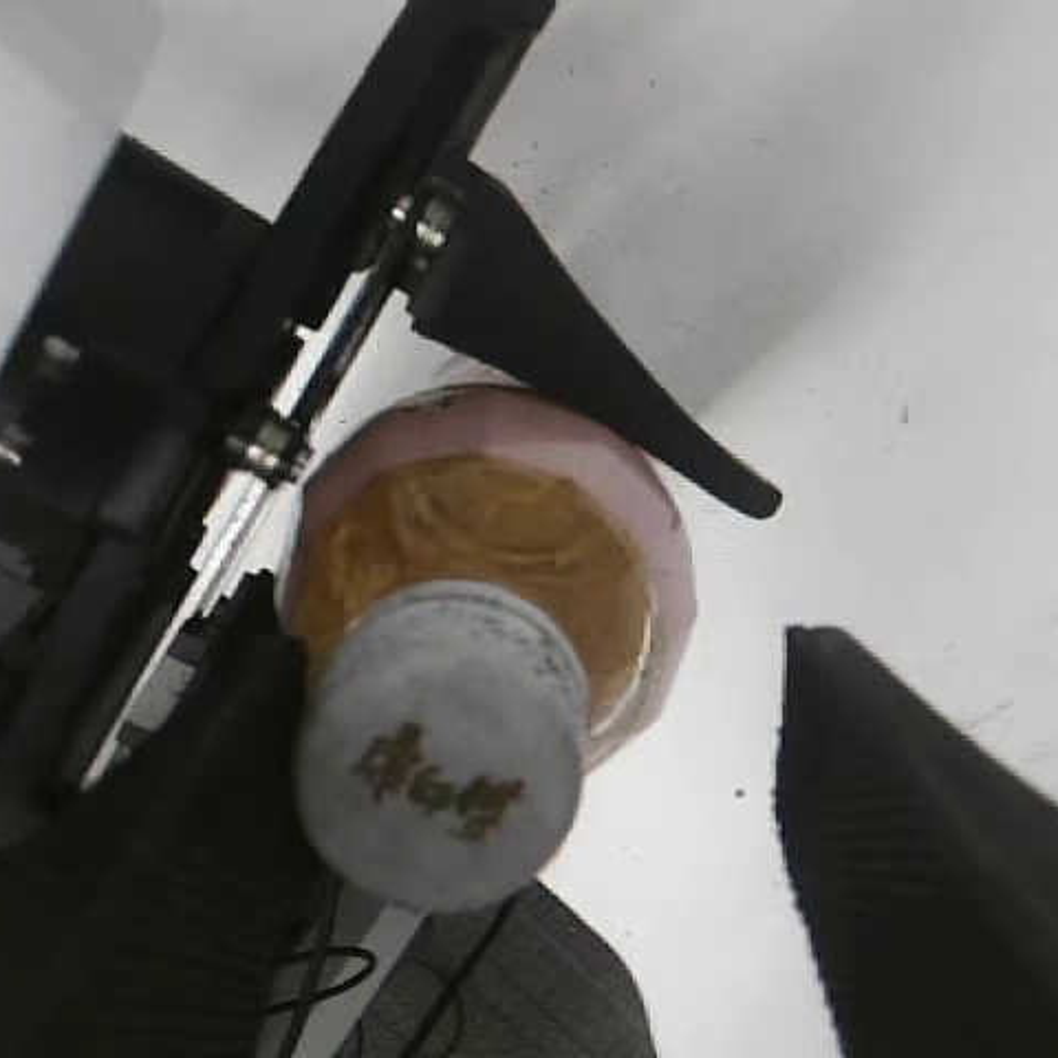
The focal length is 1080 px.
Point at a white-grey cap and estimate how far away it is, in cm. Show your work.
Position in the image: (439, 765)
Edge pixels: (421, 909), (463, 579)
Apparent size = sqrt((463 - 421)**2 + (909 - 579)**2) = 333 px
True size ~ 3.3 cm
Distance from the camera = focal length * true size / apparent size = 1080 * 3.3 / 333 = 10.7 cm
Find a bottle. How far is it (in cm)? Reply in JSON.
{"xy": [490, 605], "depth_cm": 11.0}
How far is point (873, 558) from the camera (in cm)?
31.8
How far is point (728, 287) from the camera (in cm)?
30.5
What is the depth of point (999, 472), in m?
0.313
